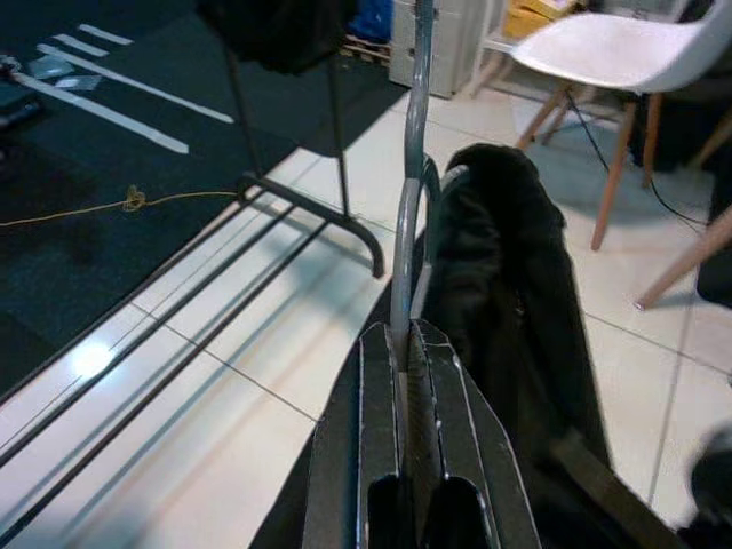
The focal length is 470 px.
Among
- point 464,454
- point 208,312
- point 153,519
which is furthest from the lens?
point 208,312

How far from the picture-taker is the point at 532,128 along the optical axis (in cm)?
124.0

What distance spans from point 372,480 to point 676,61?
3.668 feet

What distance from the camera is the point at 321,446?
2.74 inches

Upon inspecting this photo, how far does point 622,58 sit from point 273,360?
103.2 cm

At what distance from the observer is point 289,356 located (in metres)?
1.04

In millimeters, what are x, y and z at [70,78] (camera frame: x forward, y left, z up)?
(1700, 1094, 722)

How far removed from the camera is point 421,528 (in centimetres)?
6.7

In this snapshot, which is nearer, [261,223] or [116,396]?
[116,396]

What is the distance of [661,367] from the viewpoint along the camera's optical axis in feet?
3.49

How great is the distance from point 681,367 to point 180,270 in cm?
122.6

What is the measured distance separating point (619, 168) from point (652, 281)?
1.099 feet

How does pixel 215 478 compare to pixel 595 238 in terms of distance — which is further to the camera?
pixel 595 238

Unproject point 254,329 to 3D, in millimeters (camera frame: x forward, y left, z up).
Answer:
(1081, 262, -133)

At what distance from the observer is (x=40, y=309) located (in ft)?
3.50

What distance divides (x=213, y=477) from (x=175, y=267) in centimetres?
53.3

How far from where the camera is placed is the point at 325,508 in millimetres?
62

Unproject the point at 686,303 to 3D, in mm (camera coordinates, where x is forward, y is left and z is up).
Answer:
(1179, -828, -78)

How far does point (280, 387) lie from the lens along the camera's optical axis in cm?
99.6

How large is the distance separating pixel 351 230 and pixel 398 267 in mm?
1039

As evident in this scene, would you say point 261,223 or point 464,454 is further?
point 261,223

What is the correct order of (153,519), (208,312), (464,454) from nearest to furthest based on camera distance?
(464,454)
(153,519)
(208,312)

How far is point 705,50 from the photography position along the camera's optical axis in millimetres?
894
